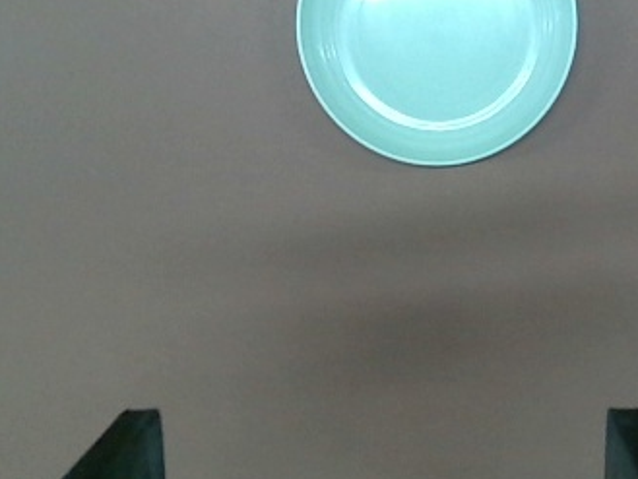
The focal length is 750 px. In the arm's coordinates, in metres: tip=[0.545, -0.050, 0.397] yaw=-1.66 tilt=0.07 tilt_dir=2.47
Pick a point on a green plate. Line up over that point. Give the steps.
Green plate: pixel (435, 22)
Spot straight below the gripper: (441, 150)
Error right in the picture ≈ -0.004 m
Error up in the picture ≈ 0.092 m
Picture right, in the arm's axes = (cos(yaw), sin(yaw)) = (cos(-1.66), sin(-1.66)) = (-0.089, -0.996)
Picture up, in the arm's axes = (-sin(yaw), cos(yaw)) = (0.996, -0.089)
Move = error right × picture right + error up × picture up = -0.004 × (-0.089, -0.996) + 0.092 × (0.996, -0.089) = (0.092, -0.004) m
Target = tip + move = (0.545, -0.050) + (0.092, -0.004) = (0.637, -0.054) m
Distance to move = √(0.092² + (-0.004)²) = 0.092 m
Lined up before moving (within 0.02 m)? 0.092 ≥ 0.02, so no
